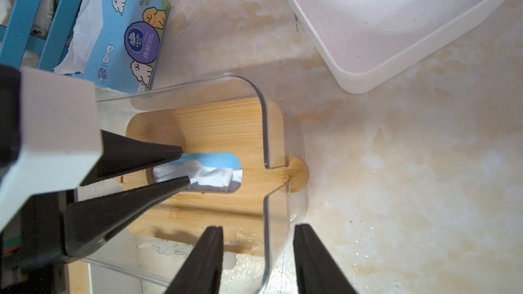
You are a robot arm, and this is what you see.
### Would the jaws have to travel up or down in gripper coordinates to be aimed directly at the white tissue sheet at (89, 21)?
up

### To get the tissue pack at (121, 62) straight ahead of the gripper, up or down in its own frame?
up

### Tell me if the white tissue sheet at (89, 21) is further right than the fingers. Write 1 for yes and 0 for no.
0

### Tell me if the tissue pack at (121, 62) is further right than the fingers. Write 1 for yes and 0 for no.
0

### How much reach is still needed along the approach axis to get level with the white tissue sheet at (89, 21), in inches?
9.8 inches

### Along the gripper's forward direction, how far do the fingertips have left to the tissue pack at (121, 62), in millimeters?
203 millimeters

